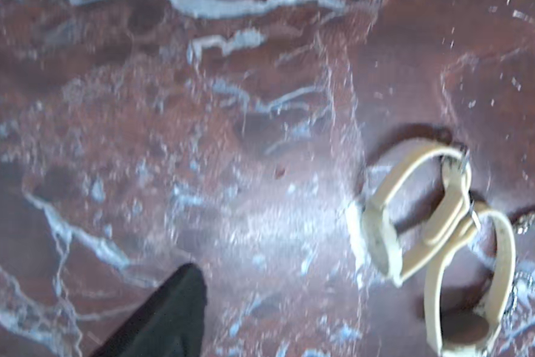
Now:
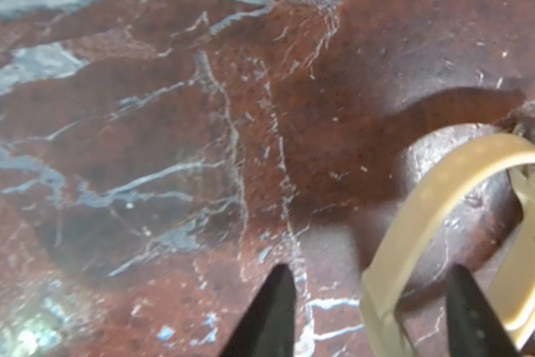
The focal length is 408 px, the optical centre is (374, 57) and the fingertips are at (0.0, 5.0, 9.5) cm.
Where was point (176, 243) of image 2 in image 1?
[299, 133]
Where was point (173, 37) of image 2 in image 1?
[304, 25]
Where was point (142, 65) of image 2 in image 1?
[289, 38]
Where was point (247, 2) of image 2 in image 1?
[337, 9]
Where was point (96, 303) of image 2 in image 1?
[257, 170]
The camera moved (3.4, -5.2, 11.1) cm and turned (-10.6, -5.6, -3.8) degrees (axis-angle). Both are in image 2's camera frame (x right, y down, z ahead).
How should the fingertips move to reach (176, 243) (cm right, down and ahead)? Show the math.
In image 1: (299, 133)
Lens distortion: small
Corrected for the turn = (299, 133) rotated by (10.6, 5.6, 3.8) degrees = (338, 53)
Parallax in y = 53 − 243 = -190 px
Pixels from centre = 53 − 57 = -4 px
Depth = (focal length × move down − pixels from centre × move ahead) / parallax = (408 × (-5.2) − (-4) × 11.1) / (-190) = (-2121.6 − (-44.4)) / (-190) = -2077.2 / (-190) = 10.9 cm
Right of the camera ≈ -5.3 cm
Down from the camera ≈ 4.7 cm
Offset = (right, down, depth) − fingertips = (-5.3, 4.7, 10.9) − (0.0, 5.0, 9.5) = (-5.3, -0.3, 1.4) cm
Would closing now pinch that exact spot? no
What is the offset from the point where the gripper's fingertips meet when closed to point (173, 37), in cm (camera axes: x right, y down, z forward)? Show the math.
In image 1: (304, 25)
Lens distortion: small
Corrected for the turn = (304, 25) rotated by (10.6, 5.6, 3.8) degrees = (348, -56)
Parallax in x = 348 − 173 = 175 px
Pixels from centre = 348 − 374 = -26 px
Depth = (focal length × move right − pixels from centre × move ahead) / parallax = (408 × 3.4 − (-26) × 11.1) / 175 = (1387.2 − (-288.6)) / 175 = 1675.8 / 175 = 9.6 cm
Right of the camera = (x − centre x) × depth / focal length = (173 − 374) × 9.6 / 408 = -4.7 cm
Down from the camera = (y − centre y) × depth / focal length = (37 − 57) × 9.6 / 408 = -0.5 cm
Offset = (right, down, depth) − fingertips = (-4.7, -0.5, 9.6) − (0.0, 5.0, 9.5) = (-4.7, -5.5, 0.1) cm
Would closing now pinch that exact spot? no
